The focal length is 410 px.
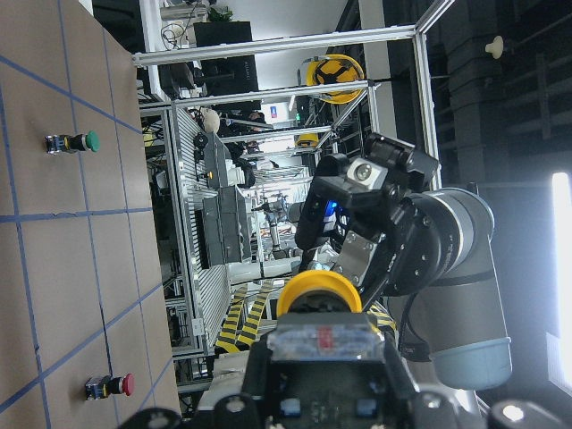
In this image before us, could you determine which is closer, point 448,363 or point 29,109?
point 448,363

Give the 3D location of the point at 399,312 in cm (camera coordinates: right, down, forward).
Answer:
(11.1, 9.7, 41.8)

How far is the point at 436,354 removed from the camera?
1.296 ft

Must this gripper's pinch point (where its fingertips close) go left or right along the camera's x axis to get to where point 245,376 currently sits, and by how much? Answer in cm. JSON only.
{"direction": "left", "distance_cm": 2.6}

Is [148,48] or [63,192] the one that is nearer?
[63,192]

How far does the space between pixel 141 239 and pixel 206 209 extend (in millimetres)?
1049

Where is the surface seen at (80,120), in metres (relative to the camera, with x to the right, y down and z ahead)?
(-0.437, -0.202, 0.872)

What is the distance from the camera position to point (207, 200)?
2.256 m

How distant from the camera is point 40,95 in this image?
0.720m

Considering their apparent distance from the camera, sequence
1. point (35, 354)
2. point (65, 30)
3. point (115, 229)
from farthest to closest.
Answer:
point (115, 229) > point (65, 30) > point (35, 354)

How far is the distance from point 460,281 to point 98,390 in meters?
0.678

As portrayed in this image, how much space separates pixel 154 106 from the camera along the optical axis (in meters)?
1.957

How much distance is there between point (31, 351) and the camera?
0.605m

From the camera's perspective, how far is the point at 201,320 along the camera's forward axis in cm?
198.5

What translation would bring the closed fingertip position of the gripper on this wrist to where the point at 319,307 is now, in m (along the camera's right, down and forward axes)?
(0.001, -0.018, 0.018)

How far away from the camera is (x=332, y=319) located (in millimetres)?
151

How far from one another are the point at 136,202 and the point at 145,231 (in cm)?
10.0

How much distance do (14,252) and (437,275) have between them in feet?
1.904

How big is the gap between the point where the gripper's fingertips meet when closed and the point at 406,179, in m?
0.133

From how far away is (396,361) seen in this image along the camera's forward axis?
138 millimetres

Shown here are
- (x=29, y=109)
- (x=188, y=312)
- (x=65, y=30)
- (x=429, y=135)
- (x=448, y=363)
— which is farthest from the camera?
(x=188, y=312)

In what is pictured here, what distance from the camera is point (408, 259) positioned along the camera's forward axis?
285mm

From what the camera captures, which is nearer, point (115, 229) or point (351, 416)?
point (351, 416)

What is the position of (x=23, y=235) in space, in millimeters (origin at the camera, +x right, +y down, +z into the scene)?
(-397, 29, 620)

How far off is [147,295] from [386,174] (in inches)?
42.45

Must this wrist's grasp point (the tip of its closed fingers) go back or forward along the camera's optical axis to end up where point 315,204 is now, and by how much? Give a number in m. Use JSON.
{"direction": "forward", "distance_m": 0.136}

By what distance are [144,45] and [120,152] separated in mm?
960
